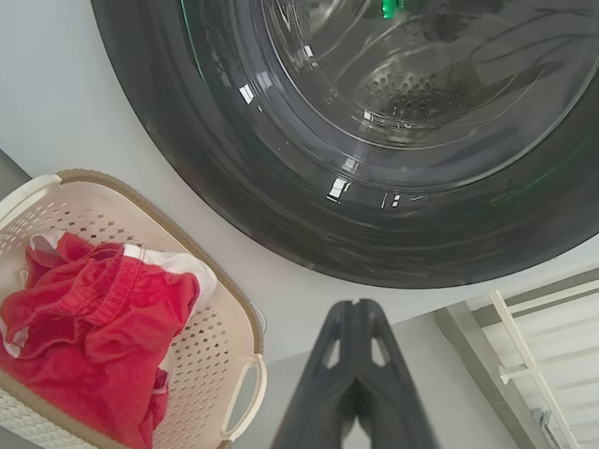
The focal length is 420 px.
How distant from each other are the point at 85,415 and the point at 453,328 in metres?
1.421

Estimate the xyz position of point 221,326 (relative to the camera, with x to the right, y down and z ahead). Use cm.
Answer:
(-10.0, 13.6, 55.4)

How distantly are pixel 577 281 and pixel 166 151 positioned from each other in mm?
1677

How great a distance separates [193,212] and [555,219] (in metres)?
0.380

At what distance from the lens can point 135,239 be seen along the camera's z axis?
51.5 centimetres

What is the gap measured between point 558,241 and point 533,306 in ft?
4.933

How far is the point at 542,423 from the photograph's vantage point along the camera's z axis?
1952 millimetres

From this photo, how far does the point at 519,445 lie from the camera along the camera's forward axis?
71.97 inches

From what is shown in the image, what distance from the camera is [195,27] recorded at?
1.176ft

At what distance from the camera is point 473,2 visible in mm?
352

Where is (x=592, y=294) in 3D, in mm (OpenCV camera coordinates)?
(1203, 281, 1531)

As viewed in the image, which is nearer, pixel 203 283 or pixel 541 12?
pixel 541 12

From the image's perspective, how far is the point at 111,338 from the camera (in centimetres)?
38.4

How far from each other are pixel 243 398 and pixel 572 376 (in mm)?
1813

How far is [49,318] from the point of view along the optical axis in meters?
0.404

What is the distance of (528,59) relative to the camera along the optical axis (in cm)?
34.7

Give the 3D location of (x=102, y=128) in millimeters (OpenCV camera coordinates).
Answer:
(-199, -96, 466)

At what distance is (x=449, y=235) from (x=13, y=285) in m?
0.457

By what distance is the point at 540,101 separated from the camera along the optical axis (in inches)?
13.72

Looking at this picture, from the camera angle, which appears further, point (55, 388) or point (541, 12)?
point (55, 388)
